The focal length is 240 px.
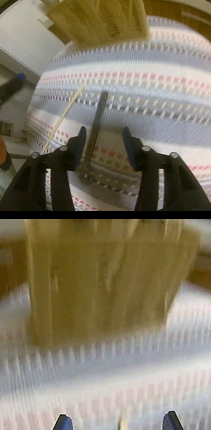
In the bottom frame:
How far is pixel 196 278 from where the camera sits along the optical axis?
571 mm

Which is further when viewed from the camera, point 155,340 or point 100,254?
point 155,340

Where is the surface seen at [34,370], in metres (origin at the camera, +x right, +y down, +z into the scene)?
(-0.079, 0.049, 0.250)

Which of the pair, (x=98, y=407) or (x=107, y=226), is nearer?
(x=98, y=407)

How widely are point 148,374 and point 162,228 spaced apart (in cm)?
18.1

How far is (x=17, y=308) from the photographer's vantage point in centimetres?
32.3

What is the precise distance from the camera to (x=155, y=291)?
270mm

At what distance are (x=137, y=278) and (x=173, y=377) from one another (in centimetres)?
12.4

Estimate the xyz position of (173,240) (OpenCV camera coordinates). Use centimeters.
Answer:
(6.7, -8.7, 22.3)

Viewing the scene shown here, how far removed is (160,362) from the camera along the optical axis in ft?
0.931

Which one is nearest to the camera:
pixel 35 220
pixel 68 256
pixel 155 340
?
pixel 68 256

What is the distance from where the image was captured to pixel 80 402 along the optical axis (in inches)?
9.03

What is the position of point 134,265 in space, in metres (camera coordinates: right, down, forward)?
(0.028, -0.059, 0.229)

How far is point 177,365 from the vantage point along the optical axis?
28.4cm

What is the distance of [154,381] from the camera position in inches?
10.32

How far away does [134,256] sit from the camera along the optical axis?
0.723ft

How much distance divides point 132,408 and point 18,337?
0.162m

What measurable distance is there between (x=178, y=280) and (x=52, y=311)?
152 millimetres

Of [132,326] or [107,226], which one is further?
[132,326]

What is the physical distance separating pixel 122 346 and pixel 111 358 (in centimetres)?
2.6

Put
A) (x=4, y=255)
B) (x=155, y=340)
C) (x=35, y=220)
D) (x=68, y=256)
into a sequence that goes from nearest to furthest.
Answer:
(x=68, y=256) < (x=35, y=220) < (x=155, y=340) < (x=4, y=255)

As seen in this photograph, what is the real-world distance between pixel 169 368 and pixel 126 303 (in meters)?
0.095

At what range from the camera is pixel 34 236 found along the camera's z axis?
176 mm
